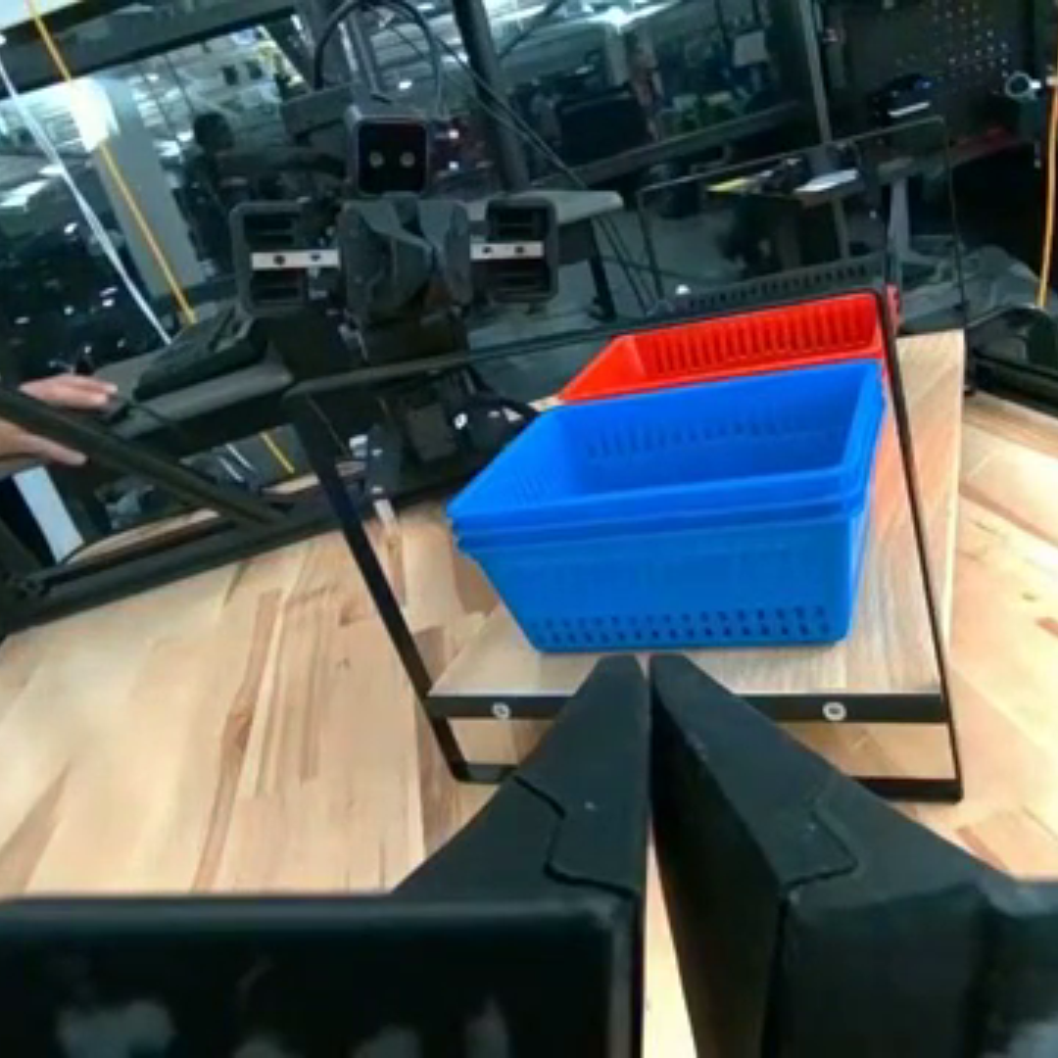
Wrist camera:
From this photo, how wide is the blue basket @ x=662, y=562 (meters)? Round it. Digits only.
0.14
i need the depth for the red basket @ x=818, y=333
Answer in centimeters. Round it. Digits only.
51
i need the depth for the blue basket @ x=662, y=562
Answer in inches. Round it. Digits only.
14
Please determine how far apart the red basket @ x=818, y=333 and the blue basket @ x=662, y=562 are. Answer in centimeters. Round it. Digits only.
23
